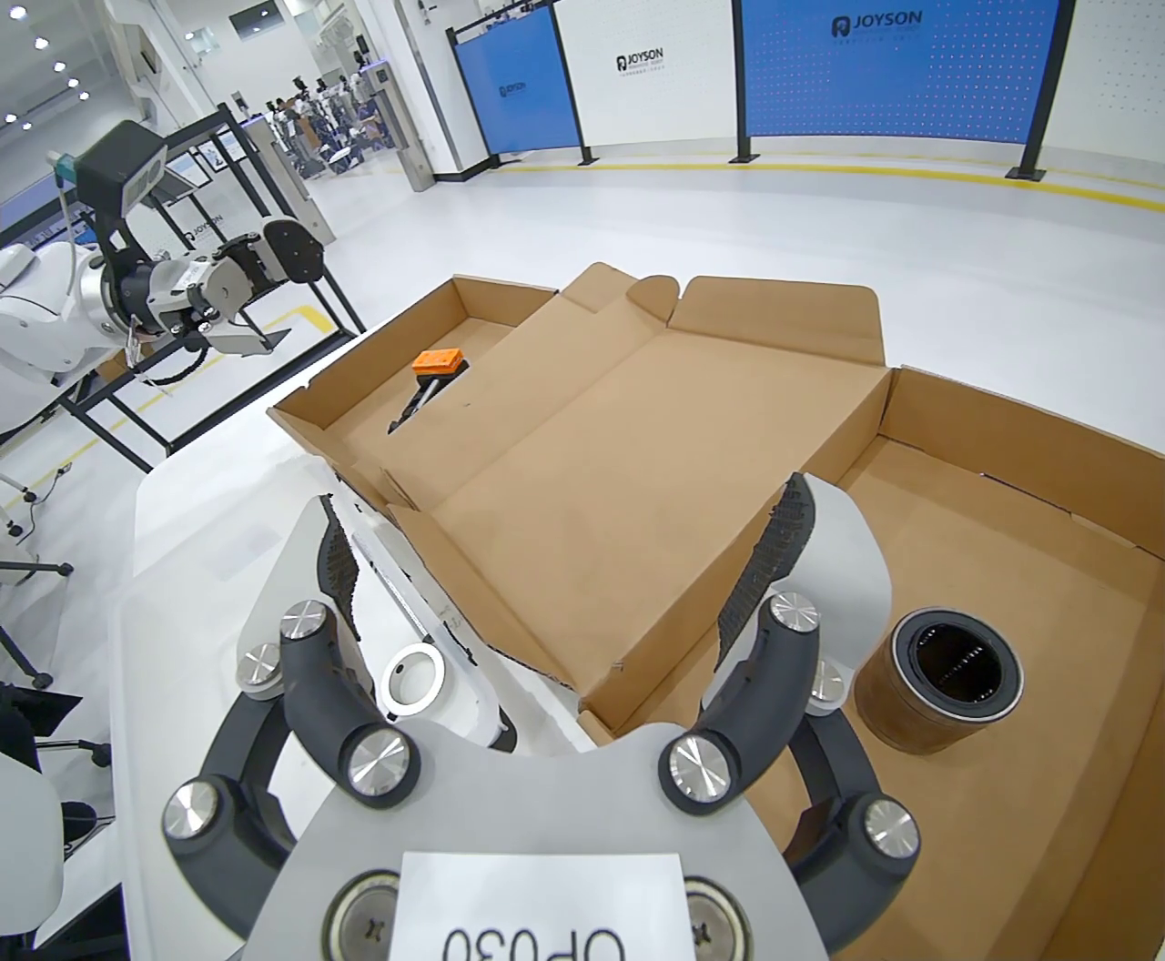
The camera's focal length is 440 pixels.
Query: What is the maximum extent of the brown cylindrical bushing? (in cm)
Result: Approx. 7.6 cm.
